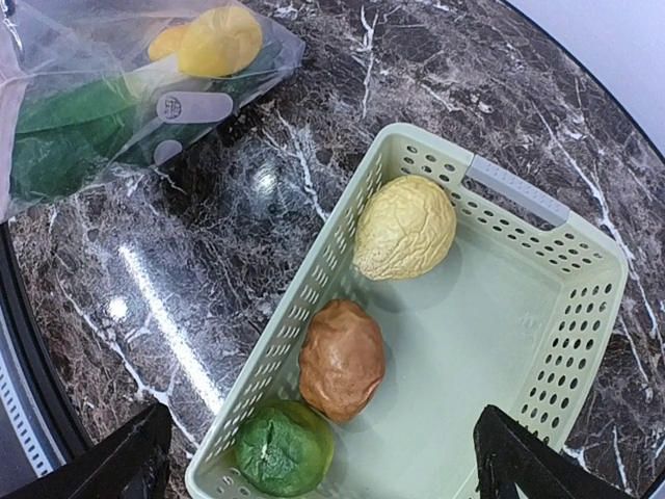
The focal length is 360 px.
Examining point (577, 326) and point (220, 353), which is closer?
point (577, 326)

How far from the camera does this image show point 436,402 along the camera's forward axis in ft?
0.86

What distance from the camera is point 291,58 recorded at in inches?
12.91

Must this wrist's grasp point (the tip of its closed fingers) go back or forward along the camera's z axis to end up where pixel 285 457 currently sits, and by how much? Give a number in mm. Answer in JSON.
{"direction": "forward", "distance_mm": 119}

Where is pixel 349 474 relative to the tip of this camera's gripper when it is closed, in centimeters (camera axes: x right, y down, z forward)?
(2.2, 13.4, 16.2)

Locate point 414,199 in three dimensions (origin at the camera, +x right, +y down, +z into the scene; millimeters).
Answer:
(61, -34, 229)

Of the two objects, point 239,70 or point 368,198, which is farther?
point 239,70

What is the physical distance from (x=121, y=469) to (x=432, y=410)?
0.827 ft

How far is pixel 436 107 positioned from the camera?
12.62 inches

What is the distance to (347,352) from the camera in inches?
8.71

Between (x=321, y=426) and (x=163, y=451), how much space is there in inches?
6.71

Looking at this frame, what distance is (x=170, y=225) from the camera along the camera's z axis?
320 millimetres

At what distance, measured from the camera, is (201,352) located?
291mm

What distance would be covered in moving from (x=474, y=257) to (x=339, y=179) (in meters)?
0.14

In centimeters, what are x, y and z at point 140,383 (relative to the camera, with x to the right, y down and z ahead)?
(-17.1, 12.5, 28.9)

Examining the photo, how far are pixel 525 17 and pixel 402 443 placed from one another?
1.670ft

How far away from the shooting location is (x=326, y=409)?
0.751 feet

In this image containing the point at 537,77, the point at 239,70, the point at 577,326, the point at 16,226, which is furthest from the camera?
the point at 16,226

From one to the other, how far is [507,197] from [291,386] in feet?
0.72

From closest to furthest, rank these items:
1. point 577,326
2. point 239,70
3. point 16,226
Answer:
point 577,326 < point 239,70 < point 16,226

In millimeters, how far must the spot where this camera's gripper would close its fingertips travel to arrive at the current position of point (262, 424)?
151

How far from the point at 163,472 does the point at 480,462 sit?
94 mm

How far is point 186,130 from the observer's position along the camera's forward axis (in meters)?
0.27

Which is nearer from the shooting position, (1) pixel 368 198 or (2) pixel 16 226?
(1) pixel 368 198

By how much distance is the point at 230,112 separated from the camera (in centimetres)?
30.5

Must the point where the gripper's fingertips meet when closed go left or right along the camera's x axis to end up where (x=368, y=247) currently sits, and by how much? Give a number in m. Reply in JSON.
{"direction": "right", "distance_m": 0.030}

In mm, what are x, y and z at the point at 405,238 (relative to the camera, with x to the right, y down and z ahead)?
(54, -7, 227)
